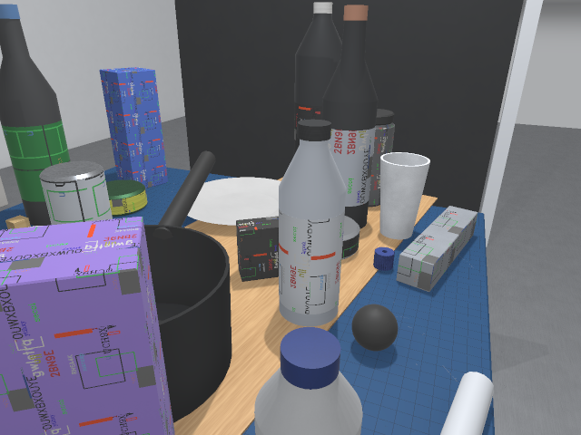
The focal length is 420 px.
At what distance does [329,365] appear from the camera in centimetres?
20.0

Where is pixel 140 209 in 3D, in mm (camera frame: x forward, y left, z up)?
(692, 245, 13)

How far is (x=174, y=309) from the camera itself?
1.463 ft

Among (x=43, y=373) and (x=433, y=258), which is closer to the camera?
(x=43, y=373)

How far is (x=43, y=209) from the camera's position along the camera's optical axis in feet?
2.062

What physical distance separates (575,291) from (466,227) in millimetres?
1366

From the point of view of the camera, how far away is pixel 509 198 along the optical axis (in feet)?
8.084

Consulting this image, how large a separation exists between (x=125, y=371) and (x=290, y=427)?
0.086 metres

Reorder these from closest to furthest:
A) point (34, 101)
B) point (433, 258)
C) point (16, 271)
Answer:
point (16, 271) → point (433, 258) → point (34, 101)

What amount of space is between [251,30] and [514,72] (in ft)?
3.765

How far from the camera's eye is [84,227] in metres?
0.228

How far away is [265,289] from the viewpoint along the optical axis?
1.602 ft

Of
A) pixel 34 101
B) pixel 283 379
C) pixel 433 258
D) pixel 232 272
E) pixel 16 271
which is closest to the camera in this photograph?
pixel 16 271

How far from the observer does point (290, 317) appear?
43.2 cm

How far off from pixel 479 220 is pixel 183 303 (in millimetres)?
477

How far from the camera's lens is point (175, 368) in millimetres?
305

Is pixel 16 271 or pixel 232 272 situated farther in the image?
pixel 232 272

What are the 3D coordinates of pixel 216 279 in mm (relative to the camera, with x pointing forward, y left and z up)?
(407, 71, -60)

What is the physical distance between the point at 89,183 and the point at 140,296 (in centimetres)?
38.6

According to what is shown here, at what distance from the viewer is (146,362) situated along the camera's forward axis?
21.2 cm

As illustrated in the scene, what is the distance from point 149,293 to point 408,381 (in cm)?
24.6

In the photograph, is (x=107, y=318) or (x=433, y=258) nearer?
(x=107, y=318)

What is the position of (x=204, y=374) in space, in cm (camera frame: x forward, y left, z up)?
(33.2, 6.7, -12.3)
